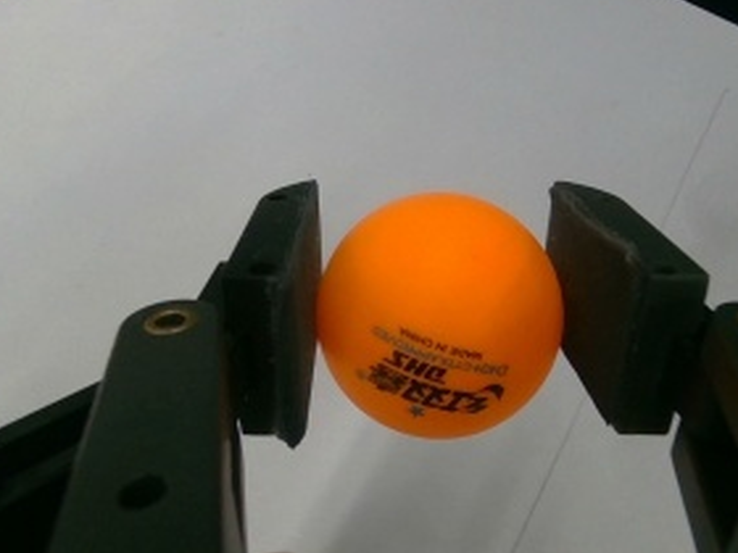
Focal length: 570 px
### how far between pixel (715, 509) and the ball at (438, 314)
I need it in inches. Tell me briefly.
roughly 1.8 inches

### What's the depth of the ball at (438, 314) in this frame in inches? Tell me briefly.
It's about 3.5 inches away.

### Kindly provide the distance between pixel (256, 51) and pixel (43, 67). I need it in inches. Tell me briefly.
roughly 3.5 inches

### Pixel (151, 219) — depth in inches? Tell me briefly.
Roughly 8.3 inches from the viewpoint.

### Tell me how far it is between pixel (454, 19) and pixel (531, 262). I need it in inches. Tell me briefly.
My estimate is 9.2 inches.

### Pixel (151, 219) from pixel (148, 175), distance in inches? Tell me briefly.
~0.8 inches

### Looking at this photo, what's the depth of pixel (531, 262) in inches? Tell me briefly.
Close to 3.8 inches.

### I'm checking: pixel (148, 175) further than 4 inches from the camera? Reply YES or NO.
YES

